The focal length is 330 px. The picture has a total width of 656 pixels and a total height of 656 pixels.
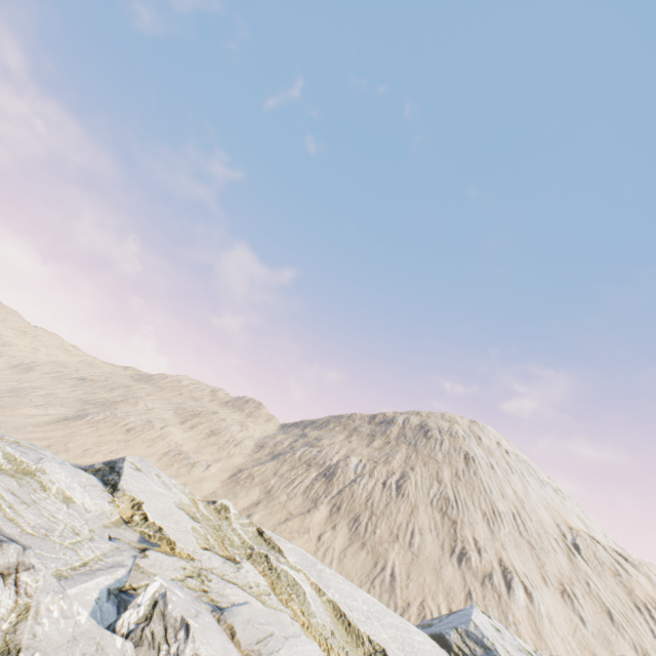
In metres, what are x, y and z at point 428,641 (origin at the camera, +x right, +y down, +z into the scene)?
(5.35, 16.60, 17.39)

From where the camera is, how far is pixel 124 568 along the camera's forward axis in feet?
34.8

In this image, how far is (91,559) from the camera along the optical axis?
1032 centimetres

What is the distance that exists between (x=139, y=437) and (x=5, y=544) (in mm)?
72049

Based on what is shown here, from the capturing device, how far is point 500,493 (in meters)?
64.2

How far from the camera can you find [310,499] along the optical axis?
57.0 m

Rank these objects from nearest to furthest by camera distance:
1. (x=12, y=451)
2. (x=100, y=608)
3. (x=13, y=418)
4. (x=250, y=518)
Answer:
(x=100, y=608), (x=12, y=451), (x=250, y=518), (x=13, y=418)

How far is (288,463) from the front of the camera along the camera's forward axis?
69438 millimetres

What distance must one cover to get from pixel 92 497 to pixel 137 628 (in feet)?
25.4

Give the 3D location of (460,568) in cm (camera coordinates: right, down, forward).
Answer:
(1819, 3293, 4494)

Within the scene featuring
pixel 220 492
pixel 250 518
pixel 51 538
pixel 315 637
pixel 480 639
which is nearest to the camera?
pixel 51 538

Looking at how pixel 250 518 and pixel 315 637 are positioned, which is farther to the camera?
pixel 250 518

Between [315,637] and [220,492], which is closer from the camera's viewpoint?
[315,637]

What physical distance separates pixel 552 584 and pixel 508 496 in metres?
18.5

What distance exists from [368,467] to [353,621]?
178 feet

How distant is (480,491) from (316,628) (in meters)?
59.9

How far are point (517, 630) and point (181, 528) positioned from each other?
44.2 m

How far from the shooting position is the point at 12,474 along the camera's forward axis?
12.0 metres

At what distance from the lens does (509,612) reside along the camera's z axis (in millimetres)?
39344

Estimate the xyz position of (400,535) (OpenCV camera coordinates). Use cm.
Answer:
(1089, 3128, 4944)

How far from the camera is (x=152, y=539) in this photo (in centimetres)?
1323

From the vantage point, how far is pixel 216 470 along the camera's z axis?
212ft

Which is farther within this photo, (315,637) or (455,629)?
(455,629)
